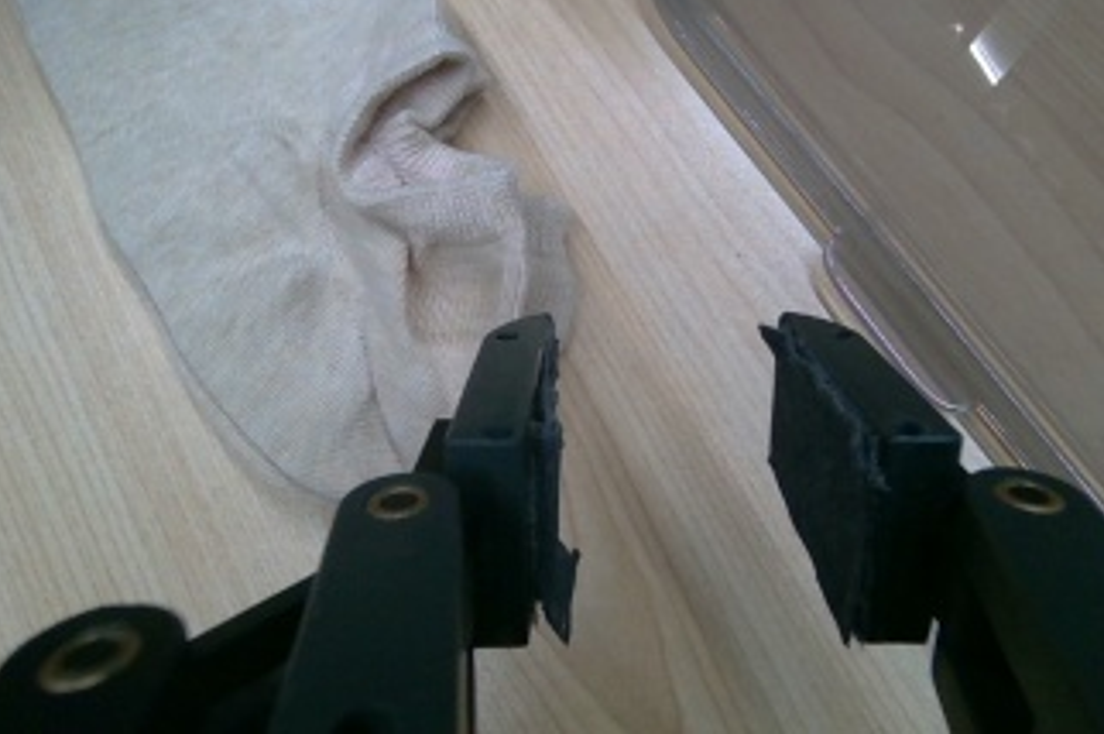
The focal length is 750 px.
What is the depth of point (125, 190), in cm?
16.3
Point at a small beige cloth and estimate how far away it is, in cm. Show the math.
Location: (262, 70)
Endpoints: (114, 239), (468, 49)
Size in pixels = sqrt((468 - 114)**2 + (239 - 49)**2) = 402 px
Real size ~ 8.7 cm
Distance = focal length * real size / size in pixels = 750 * 8.7 / 402 = 16.2 cm
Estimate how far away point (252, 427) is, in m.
0.148
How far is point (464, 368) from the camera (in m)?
0.151
